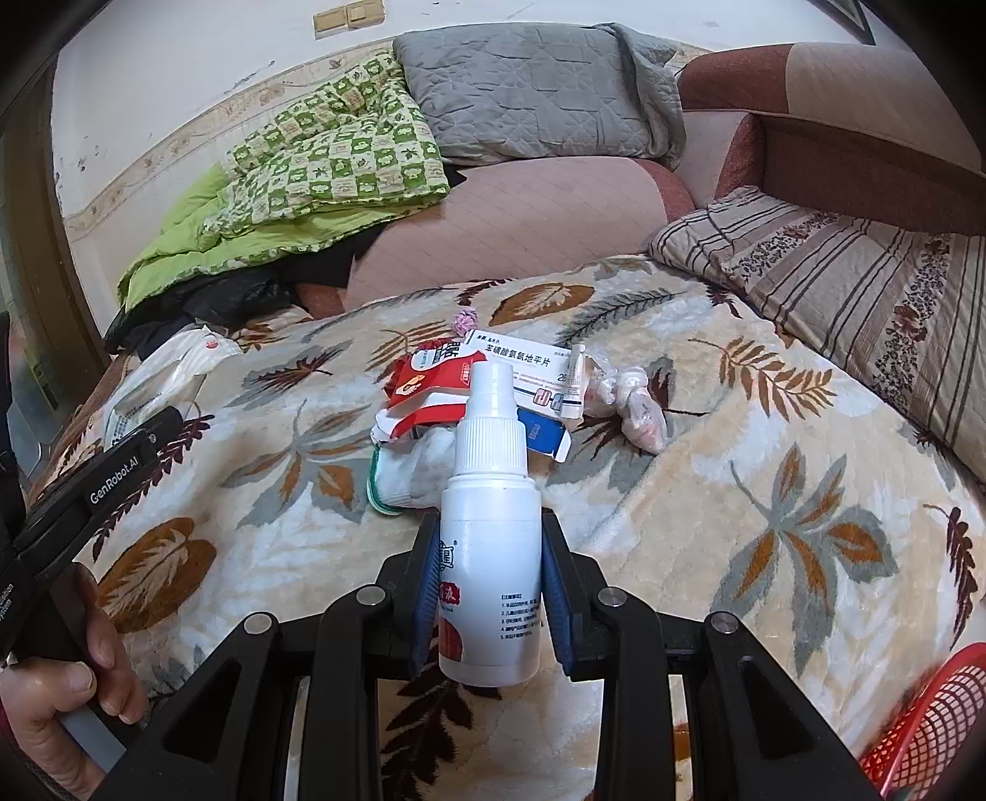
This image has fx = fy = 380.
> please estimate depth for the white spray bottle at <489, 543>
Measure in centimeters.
9.6 centimeters from the camera.
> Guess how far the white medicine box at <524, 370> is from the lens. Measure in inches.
It's 10.8 inches away.
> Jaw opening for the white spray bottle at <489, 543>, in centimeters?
My estimate is 2.8 centimeters.
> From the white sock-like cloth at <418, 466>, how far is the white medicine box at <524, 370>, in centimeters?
That's roughly 11.1 centimeters.
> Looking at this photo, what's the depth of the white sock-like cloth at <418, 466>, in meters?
Looks like 0.212 meters.
